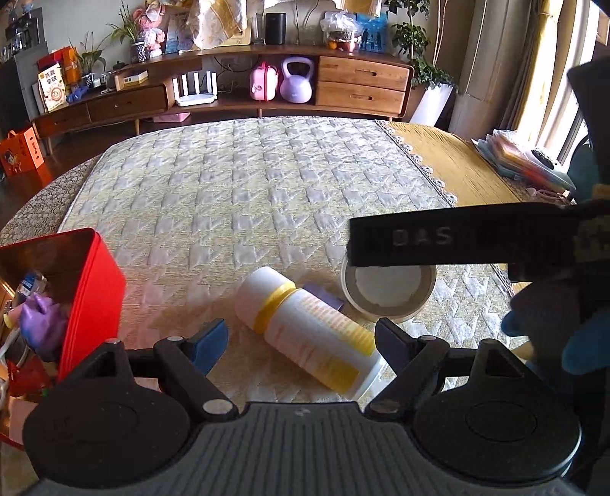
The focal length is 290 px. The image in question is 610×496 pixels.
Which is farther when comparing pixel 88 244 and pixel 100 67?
pixel 100 67

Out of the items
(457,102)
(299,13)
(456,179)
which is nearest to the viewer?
(456,179)

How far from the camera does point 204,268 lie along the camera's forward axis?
24.8 cm

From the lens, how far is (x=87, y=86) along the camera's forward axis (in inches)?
49.62

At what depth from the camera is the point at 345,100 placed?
1.38 metres

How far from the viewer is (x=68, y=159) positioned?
52.25 inches

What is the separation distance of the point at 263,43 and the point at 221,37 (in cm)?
25.4

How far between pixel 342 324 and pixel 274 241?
5.07 inches

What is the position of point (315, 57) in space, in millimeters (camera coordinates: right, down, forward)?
(71, -1036, 1243)

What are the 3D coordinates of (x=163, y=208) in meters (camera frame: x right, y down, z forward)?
(-0.159, -0.052, 0.300)

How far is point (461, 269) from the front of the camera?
26.3 centimetres

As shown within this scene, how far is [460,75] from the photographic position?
1.32 m

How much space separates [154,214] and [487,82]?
177.0 centimetres

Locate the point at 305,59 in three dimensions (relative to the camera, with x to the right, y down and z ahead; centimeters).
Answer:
(1.9, -102.0, 124.6)

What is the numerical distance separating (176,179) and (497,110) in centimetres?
178.4

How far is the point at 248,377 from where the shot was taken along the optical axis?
185mm

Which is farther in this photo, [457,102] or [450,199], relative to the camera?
[457,102]

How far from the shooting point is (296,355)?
0.17 metres

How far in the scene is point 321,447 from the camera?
4.6 cm

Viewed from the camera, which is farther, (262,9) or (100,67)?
(100,67)

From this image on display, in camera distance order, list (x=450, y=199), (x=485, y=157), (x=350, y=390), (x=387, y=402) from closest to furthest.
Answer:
(x=387, y=402)
(x=350, y=390)
(x=450, y=199)
(x=485, y=157)

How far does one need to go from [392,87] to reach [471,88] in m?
0.53

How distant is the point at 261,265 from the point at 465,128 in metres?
1.76
